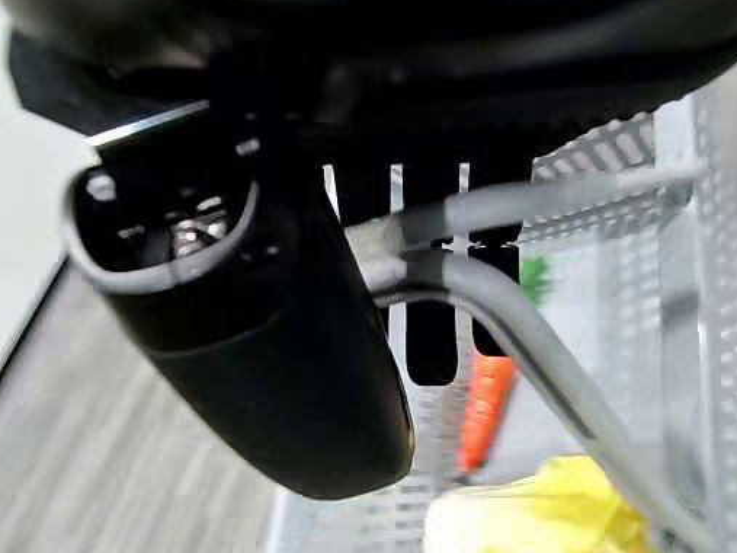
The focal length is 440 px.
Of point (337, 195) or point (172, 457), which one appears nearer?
point (337, 195)

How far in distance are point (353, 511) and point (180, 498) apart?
0.840 m

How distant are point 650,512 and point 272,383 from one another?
6.67 inches

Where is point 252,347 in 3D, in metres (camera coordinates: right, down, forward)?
(-0.016, 0.010, 0.060)

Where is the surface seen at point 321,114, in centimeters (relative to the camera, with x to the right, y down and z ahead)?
(-0.6, -2.3, 6.3)

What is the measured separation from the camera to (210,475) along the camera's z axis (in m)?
0.984

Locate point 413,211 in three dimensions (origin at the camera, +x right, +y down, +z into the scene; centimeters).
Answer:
(1.0, -1.4, 9.4)

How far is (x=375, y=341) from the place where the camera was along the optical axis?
0.072 metres

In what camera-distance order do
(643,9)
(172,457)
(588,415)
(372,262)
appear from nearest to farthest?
(643,9)
(372,262)
(588,415)
(172,457)

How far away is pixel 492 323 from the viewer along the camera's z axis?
9.0 centimetres

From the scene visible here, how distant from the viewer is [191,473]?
1.025 metres

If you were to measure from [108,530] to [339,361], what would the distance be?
1.377m

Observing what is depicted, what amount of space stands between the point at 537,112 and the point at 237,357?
5.6 cm

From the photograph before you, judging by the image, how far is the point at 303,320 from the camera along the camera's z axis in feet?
0.205

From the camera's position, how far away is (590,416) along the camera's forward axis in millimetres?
125

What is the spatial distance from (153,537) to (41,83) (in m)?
1.216

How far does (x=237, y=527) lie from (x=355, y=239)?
967mm

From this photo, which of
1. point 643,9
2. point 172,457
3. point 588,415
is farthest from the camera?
point 172,457

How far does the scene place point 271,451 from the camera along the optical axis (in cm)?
7.0

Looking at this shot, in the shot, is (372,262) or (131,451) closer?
(372,262)

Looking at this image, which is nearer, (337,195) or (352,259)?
(352,259)

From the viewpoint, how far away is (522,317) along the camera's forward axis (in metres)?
0.091

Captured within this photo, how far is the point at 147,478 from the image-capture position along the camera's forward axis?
1114mm
